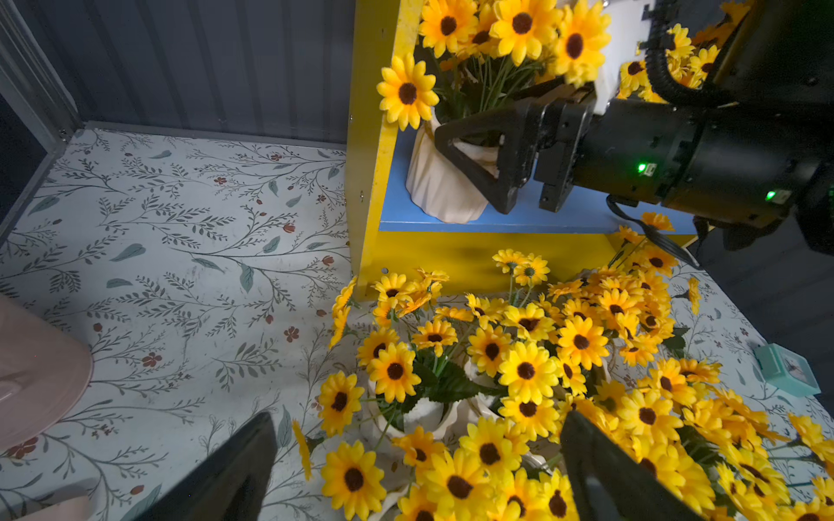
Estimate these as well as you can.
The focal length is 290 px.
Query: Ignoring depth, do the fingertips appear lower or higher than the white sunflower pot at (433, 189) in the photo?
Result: lower
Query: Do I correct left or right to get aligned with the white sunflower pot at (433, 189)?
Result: right
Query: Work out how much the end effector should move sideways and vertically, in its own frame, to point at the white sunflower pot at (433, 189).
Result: 15mm to the right, 22mm up
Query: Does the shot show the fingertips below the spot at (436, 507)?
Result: no
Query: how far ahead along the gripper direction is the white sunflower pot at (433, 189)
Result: 204mm
